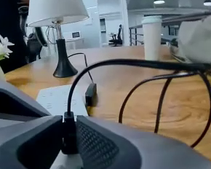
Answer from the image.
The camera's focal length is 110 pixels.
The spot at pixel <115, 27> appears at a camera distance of 505 centimetres.
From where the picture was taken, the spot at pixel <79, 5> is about 26 centimetres away.
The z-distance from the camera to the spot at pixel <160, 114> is 20 centimetres.
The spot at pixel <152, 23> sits 42 centimetres from the camera.
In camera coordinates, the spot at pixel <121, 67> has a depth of 45 centimetres.
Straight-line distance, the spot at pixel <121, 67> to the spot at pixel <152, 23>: 22 centimetres.
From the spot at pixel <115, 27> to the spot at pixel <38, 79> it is 549 centimetres.
